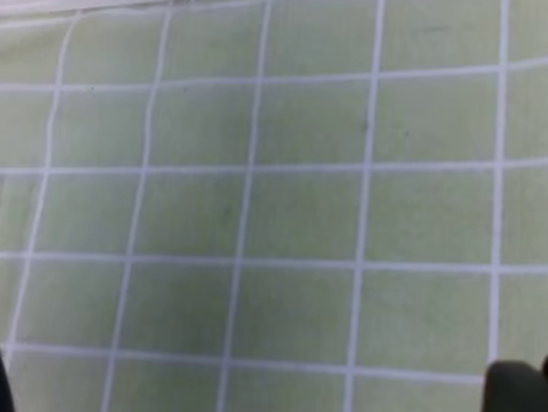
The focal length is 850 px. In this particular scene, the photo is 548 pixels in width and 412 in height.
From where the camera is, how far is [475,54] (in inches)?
13.26

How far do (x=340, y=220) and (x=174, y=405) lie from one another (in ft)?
0.31

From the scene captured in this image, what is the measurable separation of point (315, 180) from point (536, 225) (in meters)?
0.08

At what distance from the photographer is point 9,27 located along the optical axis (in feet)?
1.34

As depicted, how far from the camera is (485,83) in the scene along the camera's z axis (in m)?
0.33

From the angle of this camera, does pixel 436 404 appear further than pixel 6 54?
No

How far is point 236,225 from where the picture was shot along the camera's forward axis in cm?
33.9

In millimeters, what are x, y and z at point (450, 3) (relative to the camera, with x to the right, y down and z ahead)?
(69, -79, 348)

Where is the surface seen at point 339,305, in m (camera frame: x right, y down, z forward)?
(0.024, 0.037, 0.315)

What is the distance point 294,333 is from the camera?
1.037 feet

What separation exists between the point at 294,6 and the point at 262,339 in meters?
0.14

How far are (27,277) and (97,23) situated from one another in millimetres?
123

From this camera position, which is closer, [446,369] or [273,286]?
[446,369]

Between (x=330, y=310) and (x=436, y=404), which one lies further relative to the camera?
(x=330, y=310)

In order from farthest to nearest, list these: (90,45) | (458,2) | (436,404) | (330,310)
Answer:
(90,45) > (458,2) > (330,310) > (436,404)

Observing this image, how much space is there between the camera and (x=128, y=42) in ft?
1.26

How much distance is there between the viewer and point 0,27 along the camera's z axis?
0.41 m

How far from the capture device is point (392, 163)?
12.99 inches

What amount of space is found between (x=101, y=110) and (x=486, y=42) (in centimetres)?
16.2

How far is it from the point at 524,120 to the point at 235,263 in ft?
0.39

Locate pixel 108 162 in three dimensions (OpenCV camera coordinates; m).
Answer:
(-0.071, -0.019, 0.366)

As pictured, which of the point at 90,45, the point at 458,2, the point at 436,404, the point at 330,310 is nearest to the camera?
the point at 436,404

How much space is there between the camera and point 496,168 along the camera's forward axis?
31.8 cm
